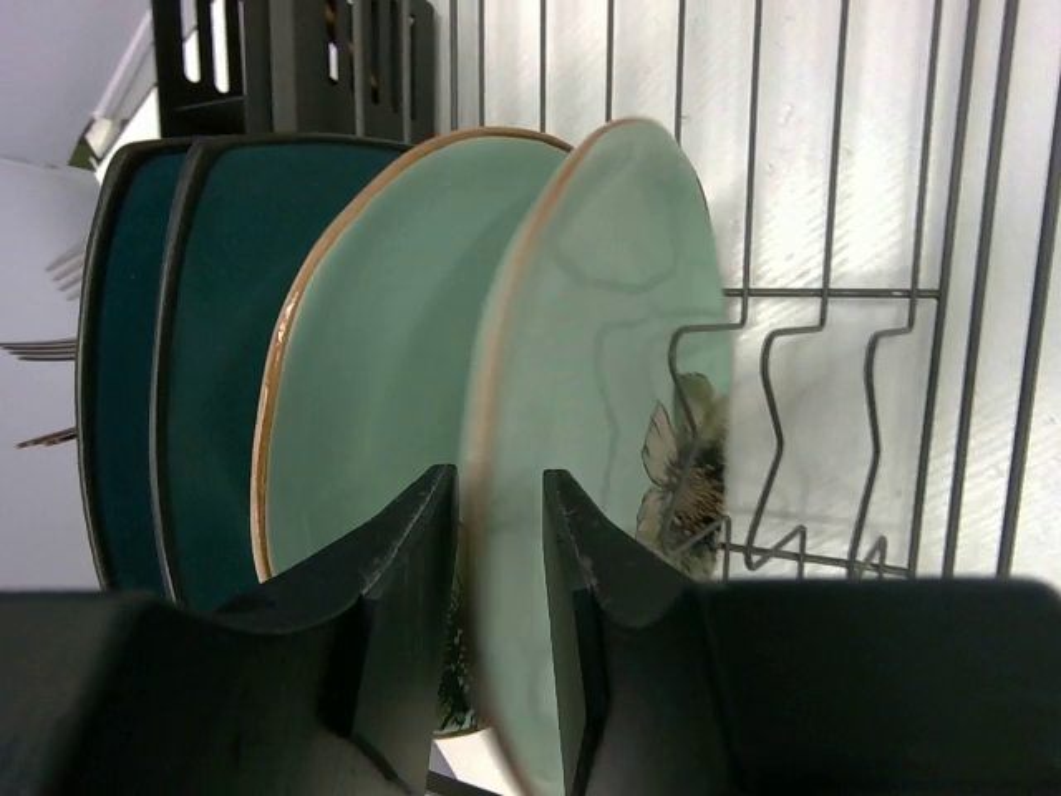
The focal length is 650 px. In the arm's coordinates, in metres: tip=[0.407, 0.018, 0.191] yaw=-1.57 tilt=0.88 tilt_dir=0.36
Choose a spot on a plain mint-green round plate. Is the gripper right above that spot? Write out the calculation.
Plain mint-green round plate: at (609, 266)
Going straight down, the gripper lands at: (499, 482)
Error right in the picture ≈ 0.013 m
Error up in the picture ≈ 0.054 m
Picture right, in the arm's axes = (cos(yaw), sin(yaw)) = (cos(-1.57), sin(-1.57)) = (0.001, -1.000)
Picture up, in the arm's axes = (-sin(yaw), cos(yaw)) = (1.000, 0.001)
Move = error right × picture right + error up × picture up = 0.013 × (0.001, -1.000) + 0.054 × (1.000, 0.001) = (0.054, -0.013) m
Target = tip + move = (0.407, 0.018) + (0.054, -0.013) = (0.461, 0.005) m
Length of the move = √(0.054² + (-0.013)²) = 0.056 m
Lined up (within 0.02 m)? 0.056 ≥ 0.02, so no
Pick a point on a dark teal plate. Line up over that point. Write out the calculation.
Dark teal plate: at (256, 203)
Going straight down, the gripper lands at: (499, 482)
Error right in the picture ≈ -0.065 m
Error up in the picture ≈ 0.067 m
Picture right, in the arm's axes = (cos(yaw), sin(yaw)) = (cos(-1.57), sin(-1.57)) = (0.001, -1.000)
Picture up, in the arm's axes = (-sin(yaw), cos(yaw)) = (1.000, 0.001)
Move = error right × picture right + error up × picture up = -0.065 × (0.001, -1.000) + 0.067 × (1.000, 0.001) = (0.067, 0.065) m
Target = tip + move = (0.407, 0.018) + (0.067, 0.065) = (0.474, 0.083) m
Length of the move = √(0.067² + 0.065²) = 0.093 m
Lined up before moving (within 0.02 m)? 0.093 ≥ 0.02, so no
